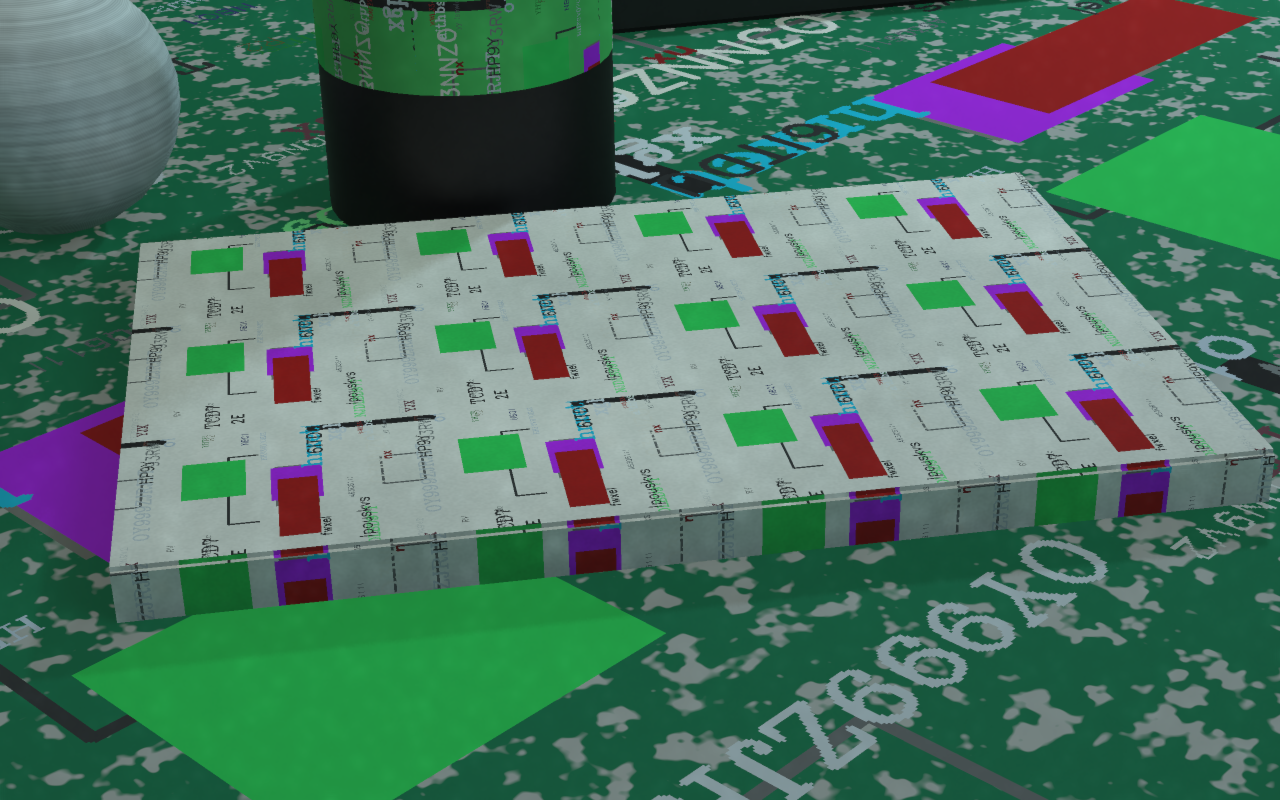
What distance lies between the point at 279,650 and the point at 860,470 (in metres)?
0.114

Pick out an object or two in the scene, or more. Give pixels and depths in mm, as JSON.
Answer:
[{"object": "book", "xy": [641, 393], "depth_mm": 434}]

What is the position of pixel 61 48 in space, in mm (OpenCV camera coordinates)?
(-138, -84, 503)

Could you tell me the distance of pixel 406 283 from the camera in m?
0.485

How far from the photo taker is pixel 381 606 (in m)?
0.385

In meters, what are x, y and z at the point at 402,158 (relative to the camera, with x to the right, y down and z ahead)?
(-0.059, -0.060, 0.523)

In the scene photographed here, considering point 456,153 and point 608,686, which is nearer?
point 608,686

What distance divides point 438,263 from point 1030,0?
0.976 feet

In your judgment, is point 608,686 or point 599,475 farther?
point 599,475

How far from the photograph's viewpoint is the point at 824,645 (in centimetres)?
37.1

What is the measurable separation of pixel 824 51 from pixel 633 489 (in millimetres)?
301

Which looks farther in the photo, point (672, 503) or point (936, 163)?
point (936, 163)

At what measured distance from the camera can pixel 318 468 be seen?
40.8 centimetres

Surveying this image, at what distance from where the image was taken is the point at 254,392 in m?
0.437

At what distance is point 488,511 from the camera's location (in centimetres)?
39.2

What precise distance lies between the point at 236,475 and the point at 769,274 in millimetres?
140

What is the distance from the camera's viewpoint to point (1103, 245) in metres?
0.525

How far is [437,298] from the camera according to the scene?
47.7cm
